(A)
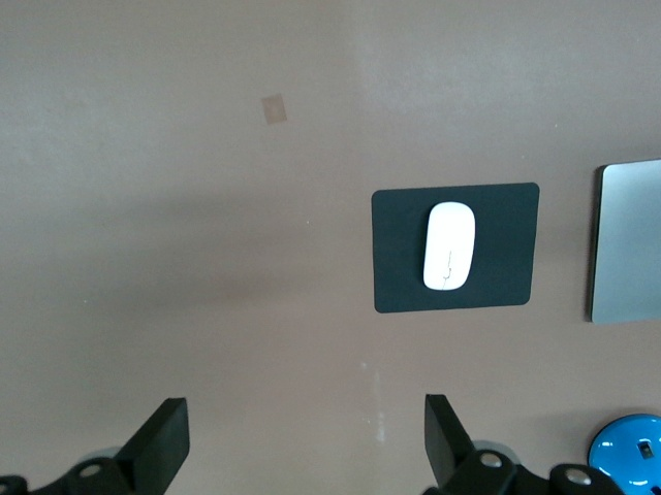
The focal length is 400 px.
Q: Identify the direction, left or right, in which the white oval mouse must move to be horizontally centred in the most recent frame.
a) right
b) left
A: b
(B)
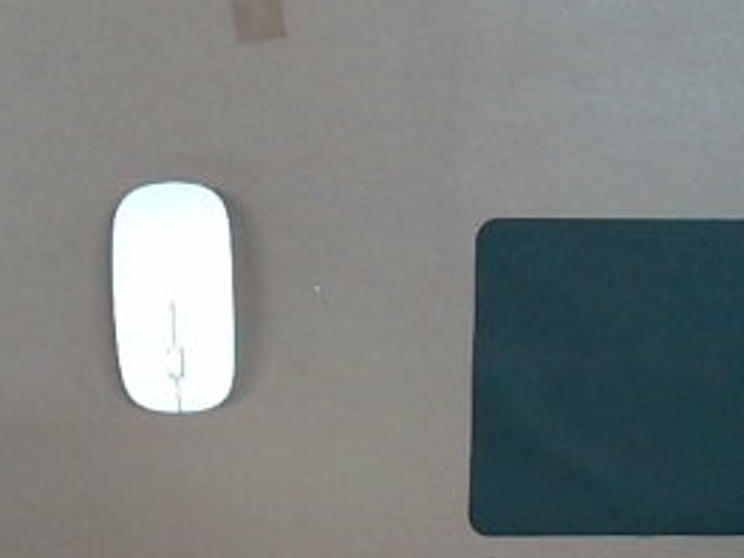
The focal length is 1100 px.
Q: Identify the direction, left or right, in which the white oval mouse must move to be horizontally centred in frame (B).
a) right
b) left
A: a
